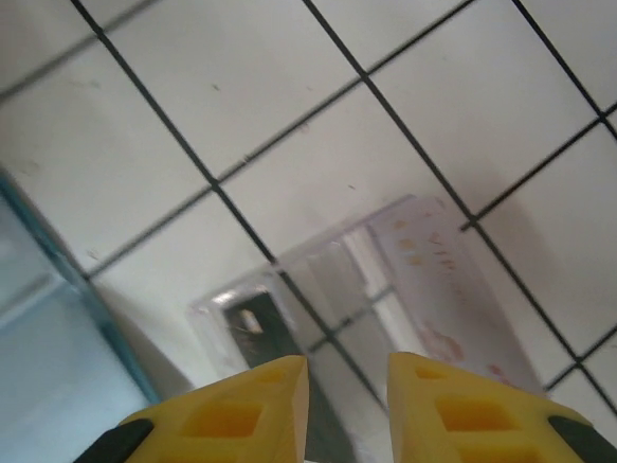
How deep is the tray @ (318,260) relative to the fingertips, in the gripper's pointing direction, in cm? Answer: 12.2 cm.
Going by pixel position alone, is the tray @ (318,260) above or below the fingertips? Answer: Above.
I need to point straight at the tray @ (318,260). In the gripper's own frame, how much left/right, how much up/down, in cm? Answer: Left: 1.3 cm, down: 4.5 cm.
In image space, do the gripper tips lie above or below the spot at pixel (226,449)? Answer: Above.
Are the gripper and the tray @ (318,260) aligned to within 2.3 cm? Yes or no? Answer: No.
